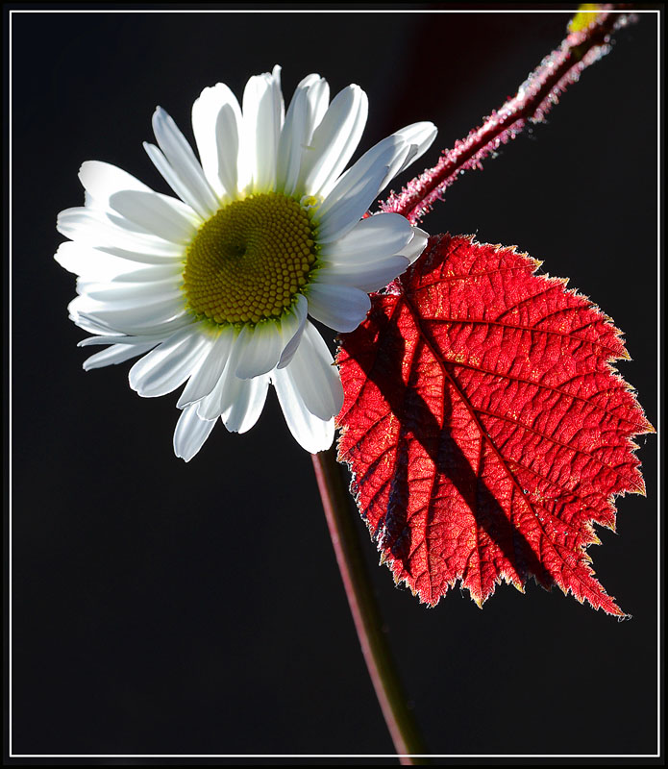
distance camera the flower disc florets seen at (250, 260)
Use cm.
11.7
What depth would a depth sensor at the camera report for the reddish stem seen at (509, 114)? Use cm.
11.3
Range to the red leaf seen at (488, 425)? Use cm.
11.3
